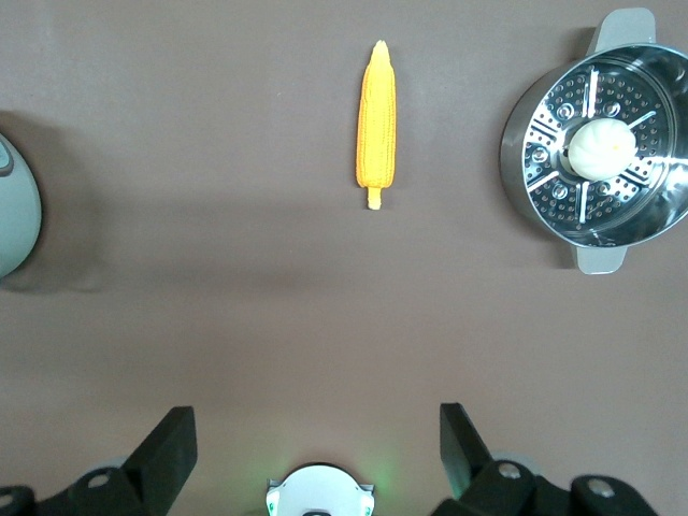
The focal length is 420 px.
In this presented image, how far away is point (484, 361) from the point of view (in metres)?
0.649

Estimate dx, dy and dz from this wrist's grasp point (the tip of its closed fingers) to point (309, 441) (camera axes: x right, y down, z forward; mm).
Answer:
(-52, 244, 529)

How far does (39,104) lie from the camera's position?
557mm

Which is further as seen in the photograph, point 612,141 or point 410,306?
point 410,306

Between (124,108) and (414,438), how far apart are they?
2.173 ft

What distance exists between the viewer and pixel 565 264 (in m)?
0.607

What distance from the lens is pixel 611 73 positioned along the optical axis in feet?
1.718

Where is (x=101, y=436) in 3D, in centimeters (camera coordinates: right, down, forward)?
(-41.4, 30.0, 69.6)

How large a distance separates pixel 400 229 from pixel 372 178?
9.2 cm

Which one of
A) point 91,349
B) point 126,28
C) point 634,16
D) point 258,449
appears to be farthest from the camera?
point 258,449

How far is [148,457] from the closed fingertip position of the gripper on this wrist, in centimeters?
6.6

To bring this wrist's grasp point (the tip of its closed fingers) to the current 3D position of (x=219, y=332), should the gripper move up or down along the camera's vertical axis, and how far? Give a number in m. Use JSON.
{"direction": "down", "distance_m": 0.053}

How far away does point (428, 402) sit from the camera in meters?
0.670

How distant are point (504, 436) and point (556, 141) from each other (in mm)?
472

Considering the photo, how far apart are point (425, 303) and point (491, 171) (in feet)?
0.696

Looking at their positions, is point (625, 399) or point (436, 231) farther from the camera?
point (625, 399)

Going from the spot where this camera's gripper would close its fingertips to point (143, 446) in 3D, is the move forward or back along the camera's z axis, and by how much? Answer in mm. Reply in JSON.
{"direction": "back", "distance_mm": 45}

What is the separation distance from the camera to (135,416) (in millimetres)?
684

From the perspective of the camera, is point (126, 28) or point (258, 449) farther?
point (258, 449)

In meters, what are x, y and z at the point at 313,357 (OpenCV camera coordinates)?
(-0.052, 0.153, 0.652)

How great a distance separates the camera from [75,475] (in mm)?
717

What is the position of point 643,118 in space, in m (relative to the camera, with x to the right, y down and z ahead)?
(0.385, -0.183, 0.535)

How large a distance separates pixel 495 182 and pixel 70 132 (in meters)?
0.590

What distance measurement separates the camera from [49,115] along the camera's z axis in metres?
0.560

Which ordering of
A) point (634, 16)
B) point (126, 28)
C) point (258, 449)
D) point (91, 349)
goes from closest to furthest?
point (634, 16) → point (126, 28) → point (91, 349) → point (258, 449)

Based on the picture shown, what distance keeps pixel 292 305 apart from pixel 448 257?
24.2cm

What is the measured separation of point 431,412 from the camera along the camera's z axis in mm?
675
